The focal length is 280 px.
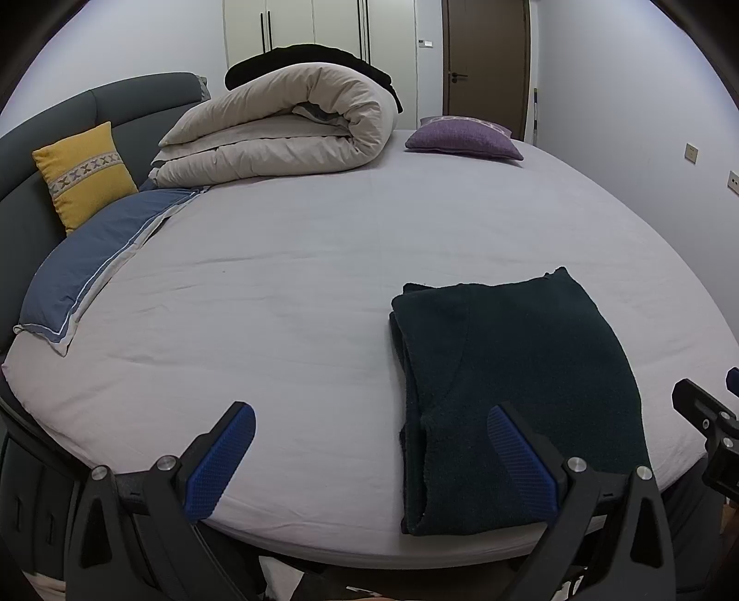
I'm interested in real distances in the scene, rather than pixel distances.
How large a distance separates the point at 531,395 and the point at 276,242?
0.427 meters

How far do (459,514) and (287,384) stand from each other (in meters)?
0.189

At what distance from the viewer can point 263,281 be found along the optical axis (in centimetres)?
37.4

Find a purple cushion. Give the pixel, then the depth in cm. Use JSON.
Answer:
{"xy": [462, 138], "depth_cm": 79.8}

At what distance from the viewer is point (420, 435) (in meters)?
0.210

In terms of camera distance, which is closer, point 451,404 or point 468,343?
point 451,404

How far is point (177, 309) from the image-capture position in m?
0.347

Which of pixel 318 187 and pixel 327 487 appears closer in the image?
pixel 327 487

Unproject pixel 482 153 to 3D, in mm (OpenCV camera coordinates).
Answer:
(395, -576, 814)

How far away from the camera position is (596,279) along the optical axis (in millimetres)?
356

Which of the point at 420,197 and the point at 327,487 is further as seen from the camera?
the point at 420,197

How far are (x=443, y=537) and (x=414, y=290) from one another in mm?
267

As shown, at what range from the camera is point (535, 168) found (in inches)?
31.07

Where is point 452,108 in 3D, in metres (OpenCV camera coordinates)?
(0.815, -2.046, 2.130)

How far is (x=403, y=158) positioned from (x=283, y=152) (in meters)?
0.375

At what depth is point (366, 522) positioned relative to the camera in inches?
6.72

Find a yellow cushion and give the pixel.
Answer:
[83, 175]

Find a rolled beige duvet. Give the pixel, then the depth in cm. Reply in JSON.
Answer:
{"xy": [287, 134], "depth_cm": 67.9}

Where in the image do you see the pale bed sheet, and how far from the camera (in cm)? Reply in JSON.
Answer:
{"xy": [287, 277], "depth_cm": 37.7}

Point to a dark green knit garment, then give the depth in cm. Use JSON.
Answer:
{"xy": [513, 393], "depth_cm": 22.9}

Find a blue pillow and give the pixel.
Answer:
(93, 263)

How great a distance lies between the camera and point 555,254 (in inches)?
15.83

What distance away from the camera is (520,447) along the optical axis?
0.083 m
